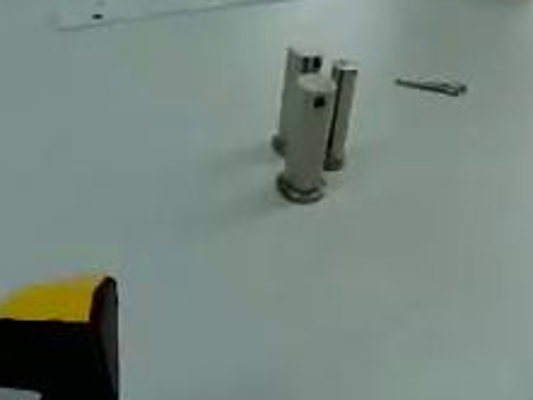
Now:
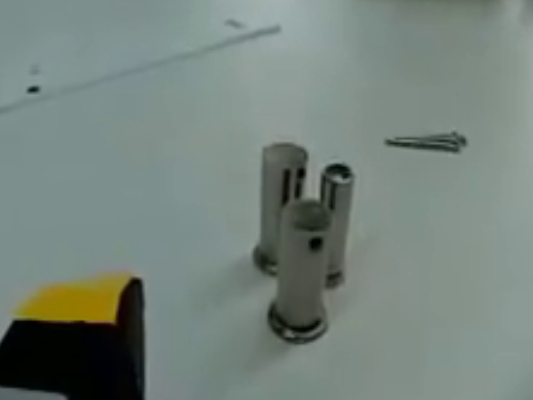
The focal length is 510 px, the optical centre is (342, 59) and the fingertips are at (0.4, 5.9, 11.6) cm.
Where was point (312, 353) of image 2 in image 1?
[308, 211]
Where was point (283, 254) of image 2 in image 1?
[291, 126]
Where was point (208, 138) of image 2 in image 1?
[237, 74]
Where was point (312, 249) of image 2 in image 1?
[316, 107]
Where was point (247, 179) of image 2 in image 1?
[272, 93]
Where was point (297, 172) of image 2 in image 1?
[314, 60]
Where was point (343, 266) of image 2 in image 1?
[344, 156]
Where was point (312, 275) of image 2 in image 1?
[314, 134]
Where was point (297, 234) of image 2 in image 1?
[307, 94]
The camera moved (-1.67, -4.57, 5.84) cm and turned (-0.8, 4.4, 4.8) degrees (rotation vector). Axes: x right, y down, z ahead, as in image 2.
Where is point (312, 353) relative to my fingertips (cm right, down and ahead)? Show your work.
Match in image 1: (308, 211)
Lens distortion: too large to triangulate
Depth ~ 18.7 cm
Right of the camera ~ -1.2 cm
Down from the camera ~ 12.2 cm
Offset = (right, down, depth) - fingertips = (-1.2, 12.2, 18.7) - (0.4, 5.9, 11.6) = (-1.6, 6.3, 7.1) cm
If I closed now, would that point be between the fingertips? no
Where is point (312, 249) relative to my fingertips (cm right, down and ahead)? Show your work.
Match in image 1: (316, 107)
Lens distortion: small
Corrected for the turn = (316, 107) rotated by (0.8, -4.4, -4.8) degrees = (280, 104)
Parallax in y = 104 - 249 = -145 px
Pixels from centre = 104 - 59 = 45 px
Depth = (focal length * move down - pixels from centre * move ahead) / parallax = (510 * (-4.57) - 45 * 5.84) / (-145) = (-2330.7 - 262.8) / (-145) = -2593.5 / (-145) = 17.9 cm
Right of the camera ~ -1.1 cm
Down from the camera ~ 7.0 cm
Offset = (right, down, depth) - fingertips = (-1.1, 7.0, 17.9) - (0.4, 5.9, 11.6) = (-1.5, 1.1, 6.3) cm
If I closed now, would that point be between the fingertips? no
